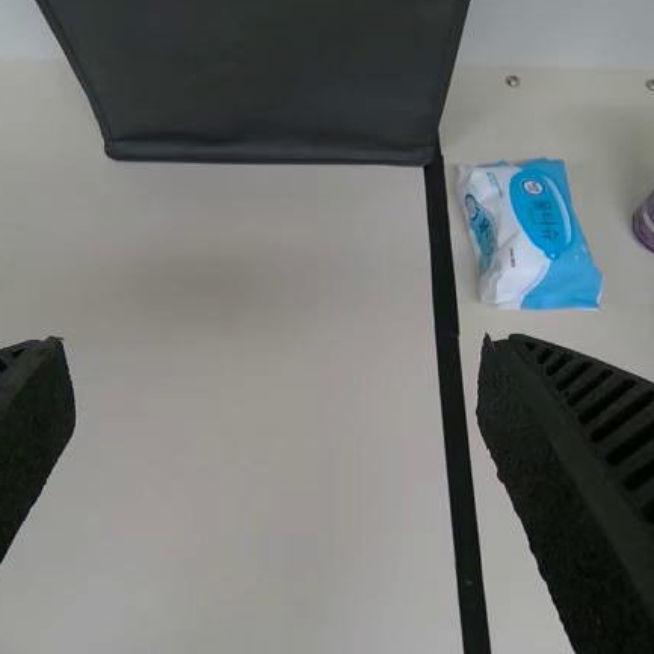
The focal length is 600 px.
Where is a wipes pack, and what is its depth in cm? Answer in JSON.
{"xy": [536, 266], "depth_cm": 43.8}
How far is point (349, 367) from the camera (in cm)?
45.6
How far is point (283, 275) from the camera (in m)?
0.488
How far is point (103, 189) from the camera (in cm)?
52.2
